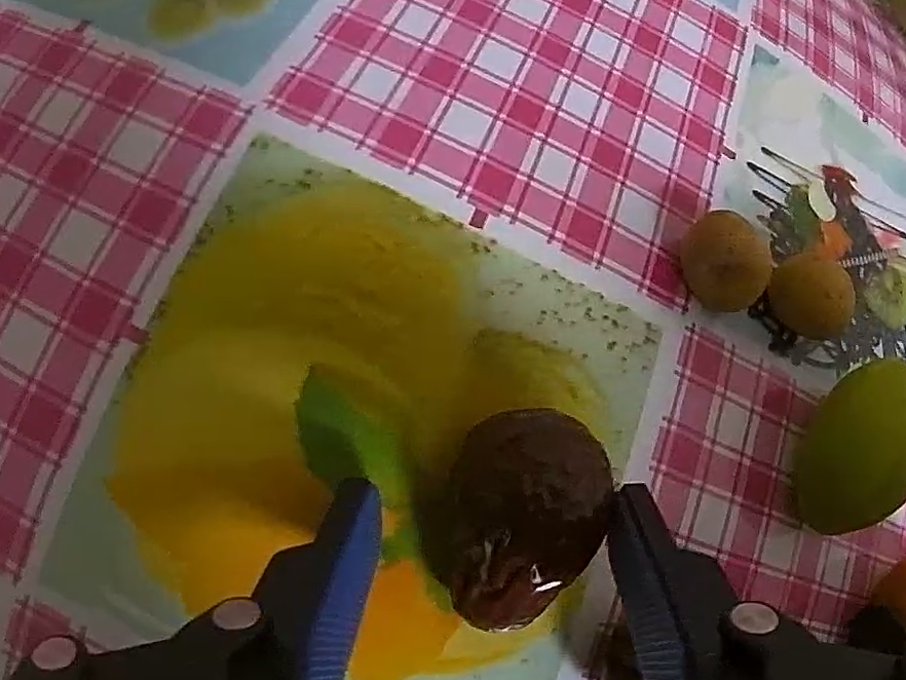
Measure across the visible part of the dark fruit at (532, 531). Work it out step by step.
Actual size ≈ 3.6 cm
Edge pixels: (454, 453), (579, 578)
Apparent size = √((579 - 454)² + (578 - 453)²) = 177 px
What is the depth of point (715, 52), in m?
0.196
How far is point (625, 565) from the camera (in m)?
0.104
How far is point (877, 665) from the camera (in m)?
0.067
